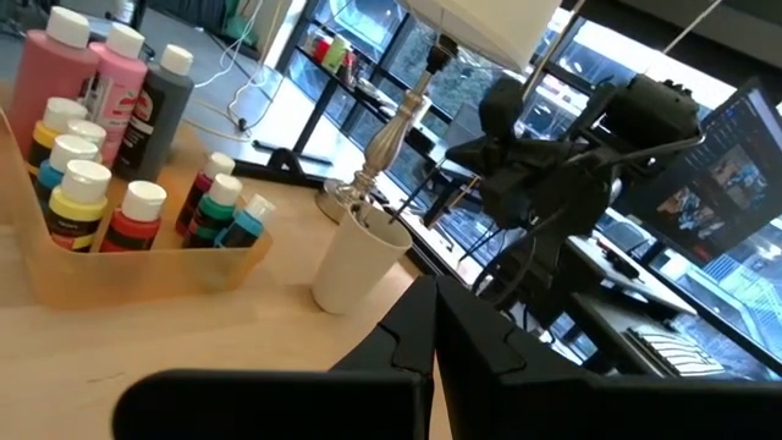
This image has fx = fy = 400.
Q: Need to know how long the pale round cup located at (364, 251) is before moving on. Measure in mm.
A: 133 mm
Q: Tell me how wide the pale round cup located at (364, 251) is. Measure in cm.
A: 7.0 cm
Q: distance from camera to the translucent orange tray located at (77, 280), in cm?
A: 28.4 cm
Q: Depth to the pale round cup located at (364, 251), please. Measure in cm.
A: 42.9 cm
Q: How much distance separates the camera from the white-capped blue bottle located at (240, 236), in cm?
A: 39.3 cm
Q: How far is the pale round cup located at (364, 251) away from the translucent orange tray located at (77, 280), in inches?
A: 9.7 in
